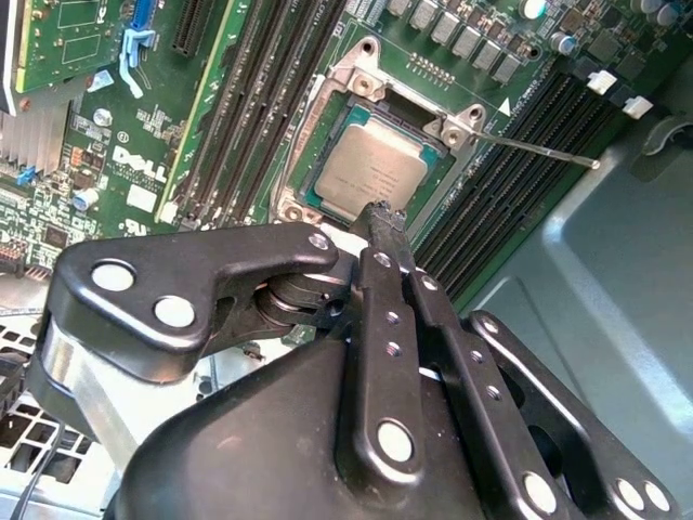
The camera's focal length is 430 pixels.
Could you figure out which of the spot at pixel <610, 404> and the cpu seen at <374, 168> is farther away?
(A) the cpu seen at <374, 168>
(B) the spot at pixel <610, 404>
A
Can you tell me whether the spot at pixel <83, 197> or the spot at pixel <458, 23> is closer to the camera?
(A) the spot at pixel <458, 23>
(B) the spot at pixel <83, 197>
A
Who's closer to the camera, the spot at pixel <80, 147> or the spot at pixel <604, 50>?
(A) the spot at pixel <604, 50>
(B) the spot at pixel <80, 147>
A
What's the depth to the spot at pixel <181, 34>?
(A) 16.8 cm
(B) 8.7 cm
A
